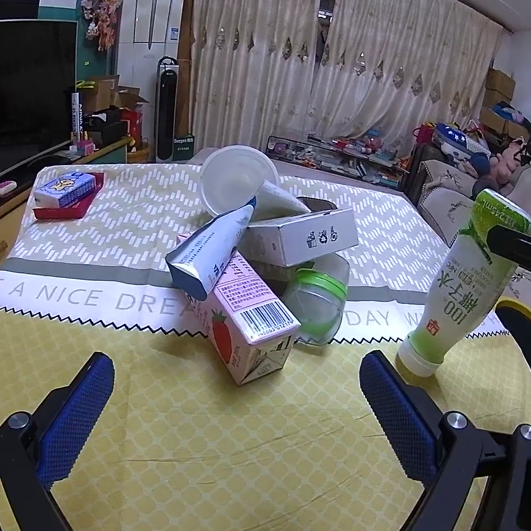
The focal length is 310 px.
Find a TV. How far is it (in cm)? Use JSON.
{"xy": [6, 104], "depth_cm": 105.8}
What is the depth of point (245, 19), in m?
2.017
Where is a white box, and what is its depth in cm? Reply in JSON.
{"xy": [294, 240], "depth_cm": 21.0}
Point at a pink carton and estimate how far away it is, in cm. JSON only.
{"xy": [250, 327], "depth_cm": 17.7}
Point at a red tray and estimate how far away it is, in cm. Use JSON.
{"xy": [77, 209], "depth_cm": 32.7}
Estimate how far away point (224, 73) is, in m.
2.378
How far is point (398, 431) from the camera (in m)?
0.074
